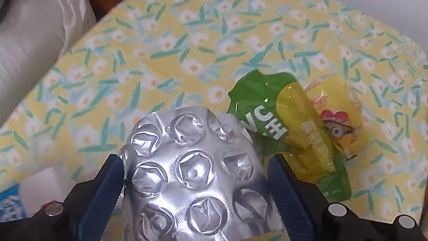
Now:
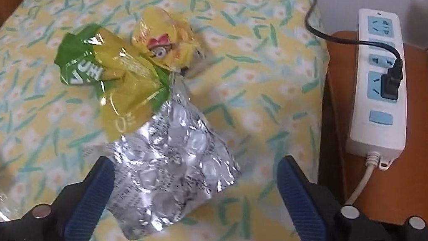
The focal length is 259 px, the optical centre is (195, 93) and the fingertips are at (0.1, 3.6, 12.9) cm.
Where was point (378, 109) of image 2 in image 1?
out of view
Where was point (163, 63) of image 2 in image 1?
[338, 144]
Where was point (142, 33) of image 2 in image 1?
[315, 97]
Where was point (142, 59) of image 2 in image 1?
[324, 134]
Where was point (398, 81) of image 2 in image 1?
out of view
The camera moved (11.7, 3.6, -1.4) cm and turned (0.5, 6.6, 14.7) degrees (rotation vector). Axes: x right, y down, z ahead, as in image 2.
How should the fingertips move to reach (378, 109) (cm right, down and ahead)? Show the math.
Same point in image 1: out of view, so can't triangulate
Estimated depth ≈ 19.5 cm
Right of the camera ≈ 16.9 cm
Down from the camera ≈ 1.4 cm
Offset = (right, down, depth) - fingertips = (16.9, 1.4, 19.5) - (0.1, 3.6, 12.9) = (16.8, -2.2, 6.6) cm
Between the fingers? no
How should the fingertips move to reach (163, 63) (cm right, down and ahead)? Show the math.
Same point in image 1: (338, 144)
Lens distortion: too large to triangulate
Estimated depth ≈ 19.0 cm
Right of the camera = (x - centre x) × depth / focal length = (163 - 195) × 19.0 / 259 = -2.3 cm
Down from the camera = (y - centre y) × depth / focal length = (63 - 93) × 19.0 / 259 = -2.2 cm
Offset = (right, down, depth) - fingertips = (-2.3, -2.2, 19.0) - (0.1, 3.6, 12.9) = (-2.4, -5.8, 6.1) cm
Between the fingers? no
